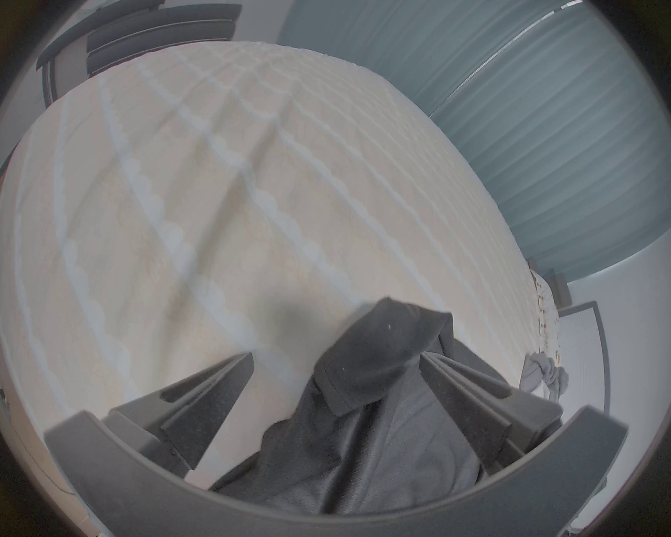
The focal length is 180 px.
### Could you tell me how far apart the spot at pixel (486,339) and the spot at pixel (415,113) really are? Roughly is fine.
Estimated: 84 cm.

### Could you tell me how far apart the spot at pixel (287,280) and the spot at pixel (311,352) really are? Roughly is fine.
Estimated: 5 cm.

### Could you tell me how far apart the spot at pixel (267,338) and the spot at pixel (190,349) really are? Roughly is fine.
Estimated: 5 cm.

### How far away does the spot at pixel (287,280) sit from the point where this was shot? Roughly is fine.
Depth: 12 cm.

### Work out how far the spot at pixel (190,349) is from the camera's viewpoint. Roughly is fine.
Estimated at 8 cm.

### Distance from camera: which is greater, the spot at pixel (415,113) or the spot at pixel (311,352)?
The spot at pixel (415,113), I'd say.

### When you look at this photo, can you tell me which of the two, the spot at pixel (403,204) or the spot at pixel (267,338), is positioned farther away from the camera that took it?
The spot at pixel (403,204), it's more distant.

### Find the distance between the spot at pixel (486,339) and the camera. Roughly is fine.
Around 24 cm.

